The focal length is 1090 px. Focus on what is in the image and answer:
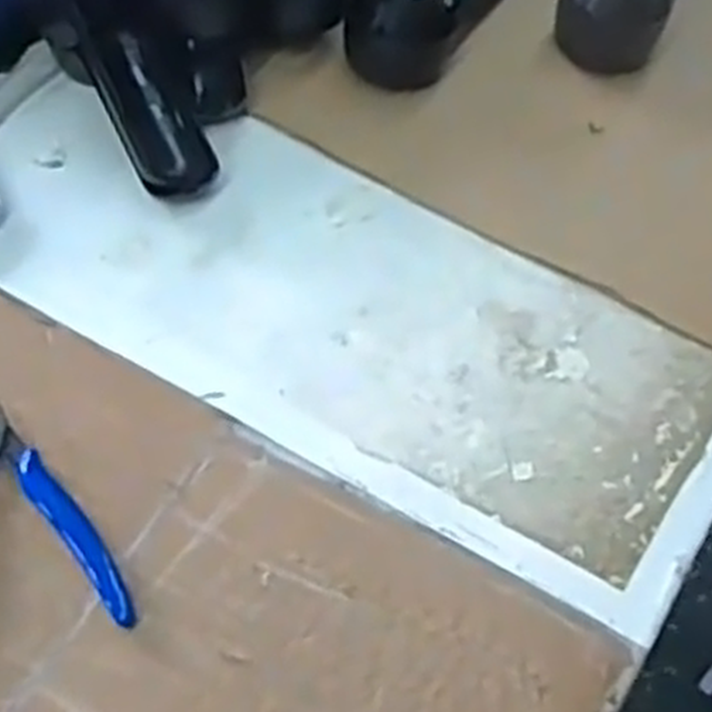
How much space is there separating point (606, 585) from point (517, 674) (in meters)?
0.057

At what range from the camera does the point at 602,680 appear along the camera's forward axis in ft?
1.433

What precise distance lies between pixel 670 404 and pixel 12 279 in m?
0.323

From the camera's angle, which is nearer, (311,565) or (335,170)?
(311,565)

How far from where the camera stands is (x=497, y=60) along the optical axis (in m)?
0.639

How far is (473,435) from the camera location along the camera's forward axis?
0.498m

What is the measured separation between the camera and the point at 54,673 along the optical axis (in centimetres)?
43.3

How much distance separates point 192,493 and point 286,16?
0.921ft

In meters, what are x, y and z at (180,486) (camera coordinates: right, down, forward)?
(-0.078, 0.058, 0.481)

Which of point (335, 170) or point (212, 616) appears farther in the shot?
point (335, 170)

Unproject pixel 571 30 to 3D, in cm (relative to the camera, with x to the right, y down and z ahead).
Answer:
(12.3, -18.5, 62.6)

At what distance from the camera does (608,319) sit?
1.755 feet

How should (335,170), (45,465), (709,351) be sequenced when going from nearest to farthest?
(45,465) → (709,351) → (335,170)

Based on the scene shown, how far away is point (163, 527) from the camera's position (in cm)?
46.7

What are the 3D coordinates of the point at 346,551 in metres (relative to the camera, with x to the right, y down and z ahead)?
(-0.004, 0.084, 0.465)

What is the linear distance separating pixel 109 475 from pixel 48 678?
0.091 meters

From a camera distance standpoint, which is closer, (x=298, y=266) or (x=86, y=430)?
(x=86, y=430)

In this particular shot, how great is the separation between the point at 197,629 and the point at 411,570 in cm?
9.2

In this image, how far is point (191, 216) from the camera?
56.5 centimetres

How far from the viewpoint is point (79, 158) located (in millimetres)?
581

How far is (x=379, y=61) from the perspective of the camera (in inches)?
23.54

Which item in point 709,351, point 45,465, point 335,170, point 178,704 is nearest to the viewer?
point 178,704

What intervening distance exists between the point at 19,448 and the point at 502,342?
228 millimetres
